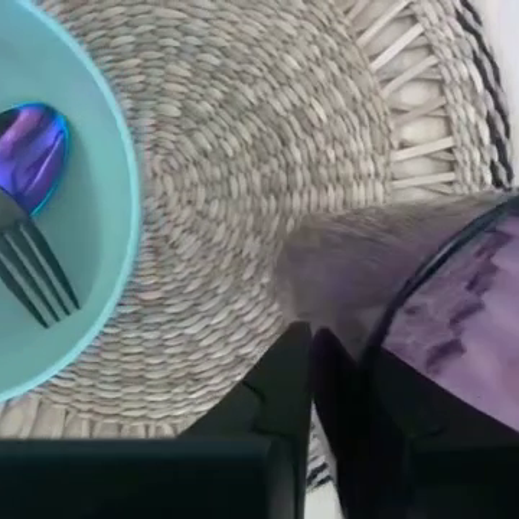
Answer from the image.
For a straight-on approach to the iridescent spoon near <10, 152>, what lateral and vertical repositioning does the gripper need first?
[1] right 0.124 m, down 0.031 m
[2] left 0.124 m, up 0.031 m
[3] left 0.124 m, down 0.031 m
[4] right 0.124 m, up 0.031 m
2
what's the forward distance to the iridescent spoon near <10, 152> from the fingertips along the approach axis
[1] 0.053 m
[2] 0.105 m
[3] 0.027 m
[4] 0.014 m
2
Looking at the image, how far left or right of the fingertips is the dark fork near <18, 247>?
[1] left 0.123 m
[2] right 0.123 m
1
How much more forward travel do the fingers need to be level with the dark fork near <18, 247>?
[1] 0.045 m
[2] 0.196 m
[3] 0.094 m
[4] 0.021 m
3
